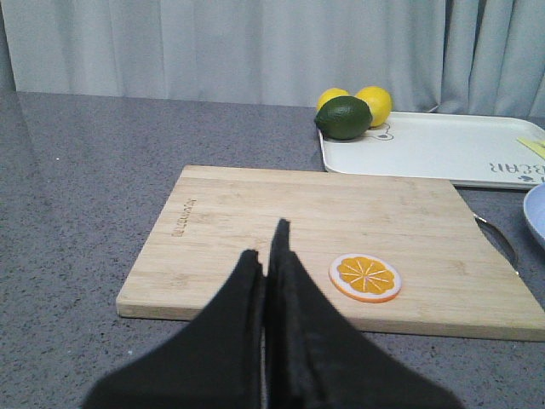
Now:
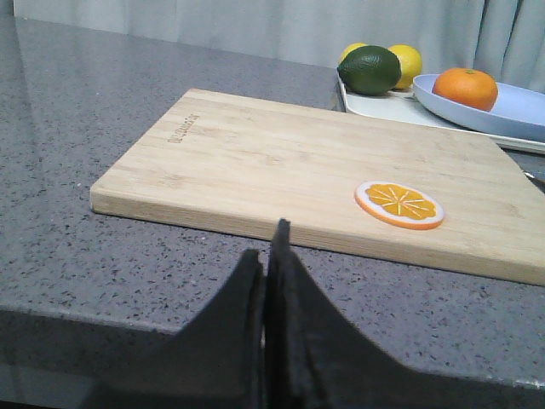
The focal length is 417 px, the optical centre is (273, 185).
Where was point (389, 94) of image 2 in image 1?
[365, 134]
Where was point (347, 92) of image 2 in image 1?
[326, 140]
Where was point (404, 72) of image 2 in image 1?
[375, 114]
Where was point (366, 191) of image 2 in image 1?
[338, 268]
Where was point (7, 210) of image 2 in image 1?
[53, 325]
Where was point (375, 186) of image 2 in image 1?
[346, 260]
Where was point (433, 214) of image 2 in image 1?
[392, 285]
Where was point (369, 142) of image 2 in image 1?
[342, 206]
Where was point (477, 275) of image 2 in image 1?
[429, 335]
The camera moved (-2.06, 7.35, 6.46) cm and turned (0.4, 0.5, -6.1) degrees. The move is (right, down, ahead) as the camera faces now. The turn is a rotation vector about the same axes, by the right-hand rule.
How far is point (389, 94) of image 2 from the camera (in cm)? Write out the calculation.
Same point in image 1: (365, 134)
Lens distortion: small
Without the rotation = (365, 134) rotated by (-0.4, -0.5, 6.1) degrees = (366, 147)
Disparity in y = 147 - 94 = 53 px
Pixels from centre = 147 - 185 = -38 px
Depth = (focal length * move down - pixels from centre * move ahead) / disparity = (417 * 7.35 - (-38) * 6.46) / 53 = (3064.95 - (-245.48)) / 53 = 3310.43 / 53 = 62.5 cm
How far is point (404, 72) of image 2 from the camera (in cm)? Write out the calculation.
Same point in image 1: (375, 114)
Lens distortion: small
Without the rotation = (375, 114) rotated by (-0.4, -0.5, 6.1) degrees = (378, 128)
Disparity in y = 128 - 72 = 56 px
Pixels from centre = 128 - 185 = -57 px
Depth = (focal length * move down - pixels from centre * move ahead) / disparity = (417 * 7.35 - (-57) * 6.46) / 56 = (3064.95 - (-368.22)) / 56 = 3433.17 / 56 = 61.3 cm
